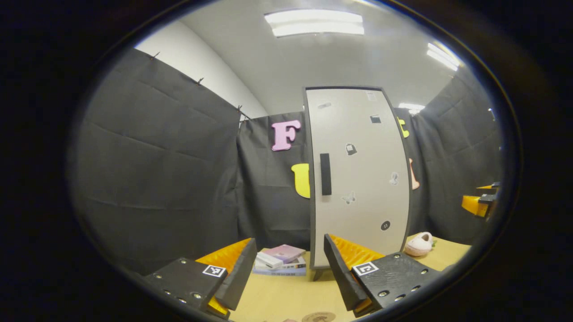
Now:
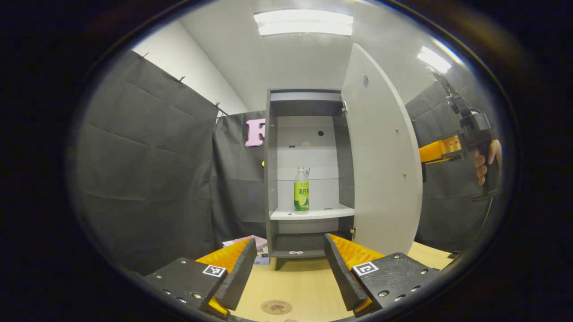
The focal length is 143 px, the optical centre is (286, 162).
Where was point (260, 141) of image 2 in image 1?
[288, 145]
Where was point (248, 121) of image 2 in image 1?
[273, 125]
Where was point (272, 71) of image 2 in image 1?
[291, 74]
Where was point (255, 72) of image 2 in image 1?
[273, 75]
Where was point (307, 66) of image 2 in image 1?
[326, 68]
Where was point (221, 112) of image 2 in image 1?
[244, 116]
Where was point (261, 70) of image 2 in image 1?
[279, 73]
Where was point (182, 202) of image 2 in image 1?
[206, 210]
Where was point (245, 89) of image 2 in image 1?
[265, 93]
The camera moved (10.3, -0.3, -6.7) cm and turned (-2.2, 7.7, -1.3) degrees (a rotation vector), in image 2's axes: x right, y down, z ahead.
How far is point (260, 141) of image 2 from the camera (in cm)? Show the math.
In image 1: (288, 145)
Lens distortion: small
With the camera's turn undone = (288, 145) rotated by (2.2, -7.7, 1.3) degrees = (269, 139)
Disparity in x = 269 − 260 = 9 px, too small to triangulate
Depth ≈ 134.3 cm
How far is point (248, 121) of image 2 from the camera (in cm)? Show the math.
In image 1: (273, 125)
Lens distortion: too large to triangulate
Depth ≈ 142.6 cm
